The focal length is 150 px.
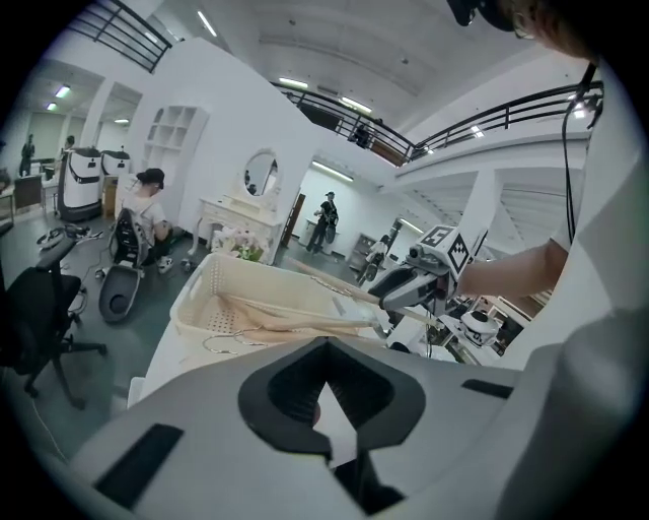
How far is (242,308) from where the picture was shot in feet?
1.37

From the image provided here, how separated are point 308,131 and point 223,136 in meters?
1.19

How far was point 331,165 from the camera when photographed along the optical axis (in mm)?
3900

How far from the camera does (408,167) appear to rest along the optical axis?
2.66 metres

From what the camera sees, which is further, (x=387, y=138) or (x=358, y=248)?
(x=358, y=248)

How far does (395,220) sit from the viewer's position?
4.69m

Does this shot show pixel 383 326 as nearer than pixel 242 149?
No

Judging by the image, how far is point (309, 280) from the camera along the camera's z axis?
49.9 cm

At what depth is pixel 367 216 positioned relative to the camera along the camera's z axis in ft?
14.94

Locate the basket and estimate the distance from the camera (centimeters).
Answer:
[201, 297], 30.5 centimeters

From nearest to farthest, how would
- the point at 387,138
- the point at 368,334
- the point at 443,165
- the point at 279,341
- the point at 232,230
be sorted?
the point at 279,341
the point at 232,230
the point at 368,334
the point at 443,165
the point at 387,138

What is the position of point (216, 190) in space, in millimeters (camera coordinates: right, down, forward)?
(-1498, -1002, 1768)

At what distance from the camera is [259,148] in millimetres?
1654

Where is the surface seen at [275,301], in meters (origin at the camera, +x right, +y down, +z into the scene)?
(-0.161, 0.129, 0.488)

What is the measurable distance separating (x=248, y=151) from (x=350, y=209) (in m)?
3.31

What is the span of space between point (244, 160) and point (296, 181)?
0.76 meters

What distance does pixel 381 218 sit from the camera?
4.61 m

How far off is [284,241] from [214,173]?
2112mm
